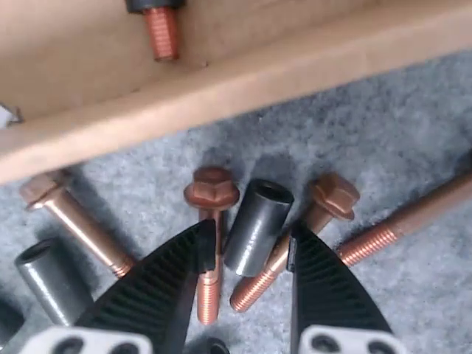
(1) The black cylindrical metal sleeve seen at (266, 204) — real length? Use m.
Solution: 0.037 m
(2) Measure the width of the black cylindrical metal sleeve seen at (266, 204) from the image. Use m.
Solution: 0.017 m
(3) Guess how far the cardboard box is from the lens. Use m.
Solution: 0.119 m
